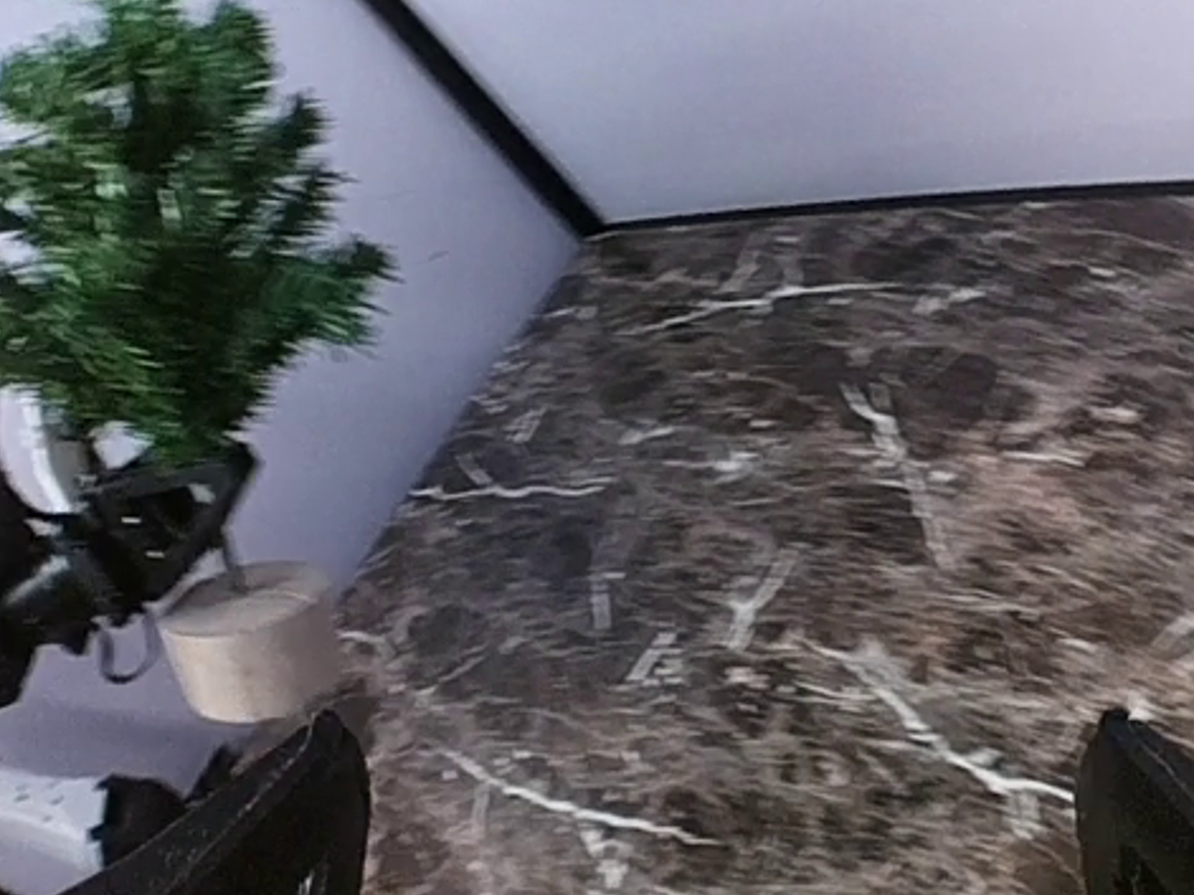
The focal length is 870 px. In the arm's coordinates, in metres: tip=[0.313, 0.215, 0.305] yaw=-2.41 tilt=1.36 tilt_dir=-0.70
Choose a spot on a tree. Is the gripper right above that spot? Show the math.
Tree: at (160, 264)
Going straight down, the gripper lands: below the image
Error right in the image ≈ -0.240 m
Error up in the image ≈ 0.224 m
Image right, in the arm's axes = (cos(yaw), sin(yaw)) = (cos(-2.41), sin(-2.41)) = (-0.744, -0.668)
Image up, in the arm's axes = (-sin(yaw), cos(yaw)) = (0.668, -0.744)
Move = error right × image right + error up × image up = -0.240 × (-0.744, -0.668) + 0.224 × (0.668, -0.744) = (0.328, -0.006) m
New position = tip + move = (0.313, 0.215) + (0.328, -0.006) = (0.641, 0.209) m
Length of the move = √(0.328² + (-0.006)²) = 0.328 m
Lined up (within 0.02 m)? 0.328 ≥ 0.02, so no
